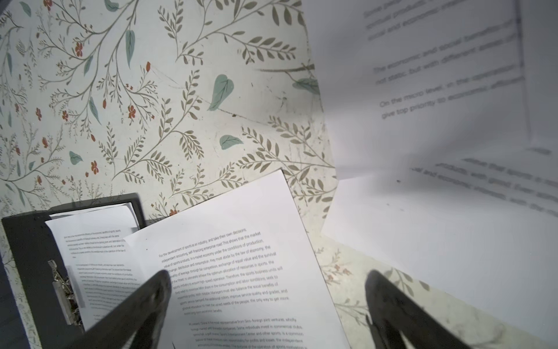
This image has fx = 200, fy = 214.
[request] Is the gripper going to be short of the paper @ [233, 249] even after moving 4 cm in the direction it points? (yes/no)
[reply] yes
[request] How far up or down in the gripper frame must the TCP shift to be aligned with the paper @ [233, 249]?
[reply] down: 5.8 cm
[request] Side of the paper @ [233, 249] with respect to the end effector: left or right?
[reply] left
